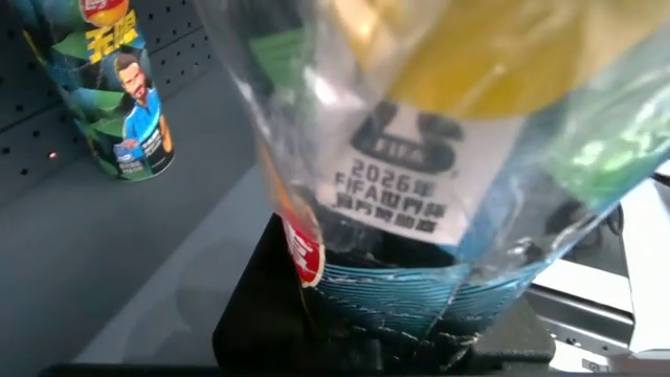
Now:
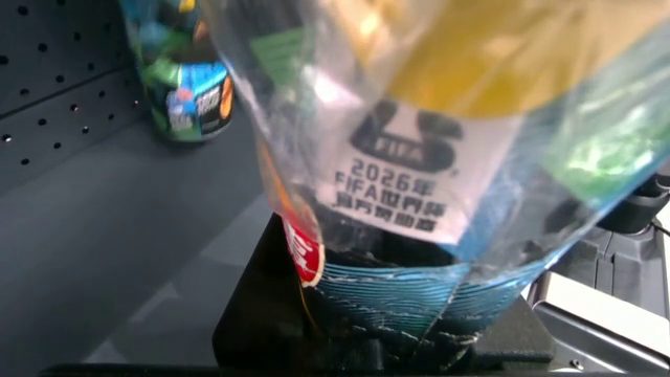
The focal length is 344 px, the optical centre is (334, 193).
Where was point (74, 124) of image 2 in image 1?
[12, 165]
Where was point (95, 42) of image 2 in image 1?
[20, 83]
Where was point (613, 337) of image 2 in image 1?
[583, 302]
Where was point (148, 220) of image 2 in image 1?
[96, 254]
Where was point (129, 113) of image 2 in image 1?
[70, 150]
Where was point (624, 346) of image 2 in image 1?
[591, 309]
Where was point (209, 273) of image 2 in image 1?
[163, 298]
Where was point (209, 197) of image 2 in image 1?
[160, 222]
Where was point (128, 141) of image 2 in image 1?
[72, 178]
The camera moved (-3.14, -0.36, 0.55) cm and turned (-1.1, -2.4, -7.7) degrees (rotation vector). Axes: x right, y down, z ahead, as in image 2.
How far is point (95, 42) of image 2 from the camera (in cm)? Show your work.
In image 1: (20, 83)
Lens distortion: small
Corrected for the turn = (20, 83) rotated by (1.1, 2.4, 7.7) degrees = (60, 41)
Shift in x = 60 - 95 = -35 px
Pixels from centre = 60 - 334 = -274 px
Depth = (focal length * move right - pixels from centre * move ahead) / shift = (344 * (-3.14) - (-274) * 0.55) / (-35) = (-1080.16 - (-150.7)) / (-35) = -929.46 / (-35) = 26.6 cm
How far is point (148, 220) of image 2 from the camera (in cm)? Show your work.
In image 1: (96, 254)
Lens distortion: small
Corrected for the turn = (96, 254) rotated by (1.1, 2.4, 7.7) degrees = (112, 215)
Shift in x = 112 - 148 = -36 px
Pixels from centre = 112 - 334 = -222 px
Depth = (focal length * move right - pixels from centre * move ahead) / shift = (344 * (-3.14) - (-222) * 0.55) / (-36) = (-1080.16 - (-122.1)) / (-36) = -958.06 / (-36) = 26.6 cm
